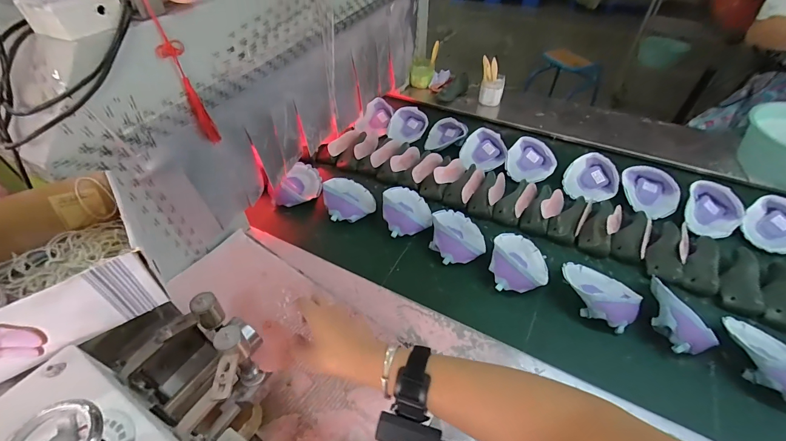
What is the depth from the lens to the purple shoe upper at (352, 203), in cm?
91.6
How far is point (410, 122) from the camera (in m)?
1.142
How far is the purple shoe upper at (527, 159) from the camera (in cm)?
102.6
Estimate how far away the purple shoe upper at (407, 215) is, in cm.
88.4
